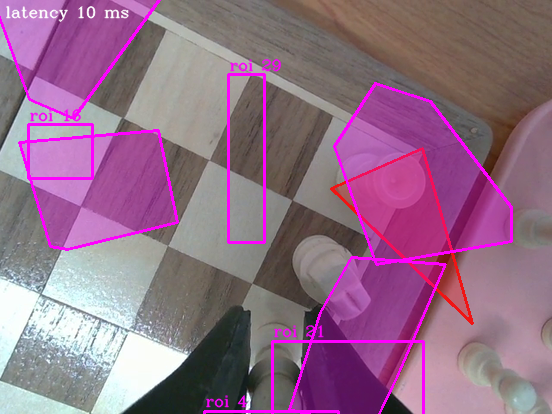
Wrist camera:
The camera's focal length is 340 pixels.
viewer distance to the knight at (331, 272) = 0.078 m
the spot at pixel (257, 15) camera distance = 0.106 m
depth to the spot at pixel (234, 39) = 0.106 m
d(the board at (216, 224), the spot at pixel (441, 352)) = 0.110 m
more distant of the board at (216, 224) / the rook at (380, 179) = the board
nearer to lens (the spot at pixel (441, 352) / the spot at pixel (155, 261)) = the spot at pixel (155, 261)
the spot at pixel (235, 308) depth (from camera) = 0.088 m
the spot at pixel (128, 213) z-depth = 0.107 m
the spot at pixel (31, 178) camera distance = 0.103 m
